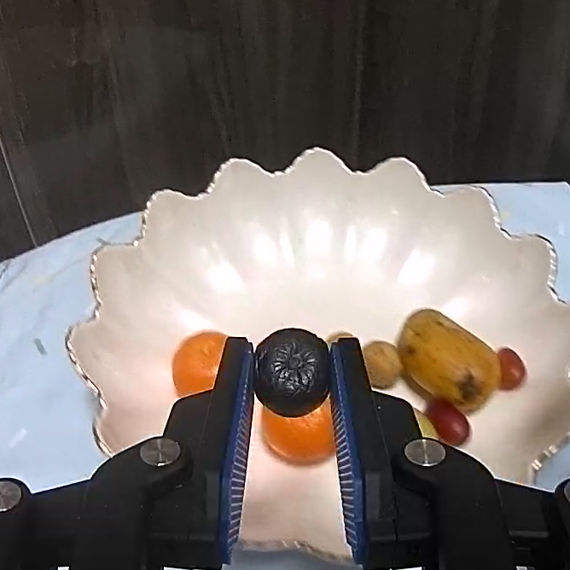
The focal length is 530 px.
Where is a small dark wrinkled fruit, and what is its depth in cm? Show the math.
Pixel: (289, 357)
Opposite edges: (292, 328), (292, 417)
Size in the image = 417 − 328 = 89 px
Real size ≈ 2.1 cm
Depth = focal length × real size / size in the image = 530 × 2.1 / 89 = 12.5 cm
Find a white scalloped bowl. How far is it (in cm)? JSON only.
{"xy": [318, 246], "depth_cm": 37.8}
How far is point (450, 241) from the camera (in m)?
0.356
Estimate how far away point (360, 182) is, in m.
0.381
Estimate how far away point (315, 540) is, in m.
0.192
